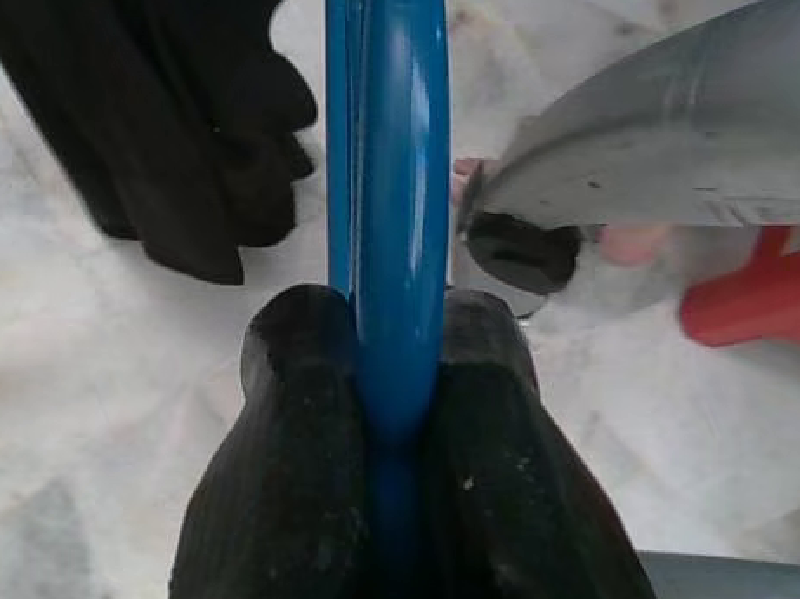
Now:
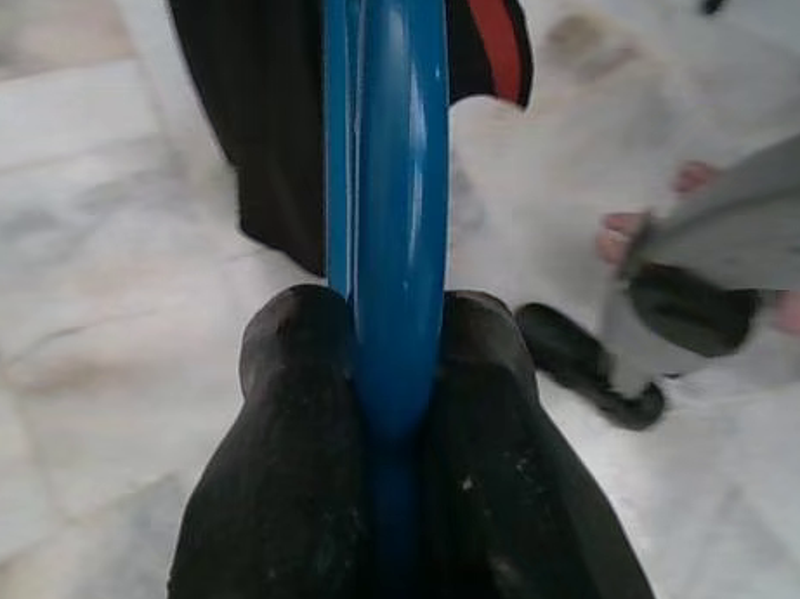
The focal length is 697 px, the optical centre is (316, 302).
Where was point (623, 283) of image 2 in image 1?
[463, 235]
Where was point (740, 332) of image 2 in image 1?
[568, 269]
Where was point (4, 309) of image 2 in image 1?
out of view
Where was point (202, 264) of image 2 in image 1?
[63, 262]
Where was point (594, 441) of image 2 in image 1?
hidden
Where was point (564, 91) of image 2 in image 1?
hidden
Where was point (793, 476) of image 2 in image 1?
[643, 395]
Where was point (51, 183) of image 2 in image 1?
out of view
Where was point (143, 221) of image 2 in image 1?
out of view
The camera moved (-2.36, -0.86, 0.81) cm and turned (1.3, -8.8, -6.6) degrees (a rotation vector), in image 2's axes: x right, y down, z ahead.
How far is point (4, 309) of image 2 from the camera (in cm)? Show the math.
Same point in image 1: out of view, so can't triangulate
Estimated depth ≈ 79.2 cm
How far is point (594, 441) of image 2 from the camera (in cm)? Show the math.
Same point in image 1: hidden, so can't triangulate
Estimated depth ≈ 75.7 cm
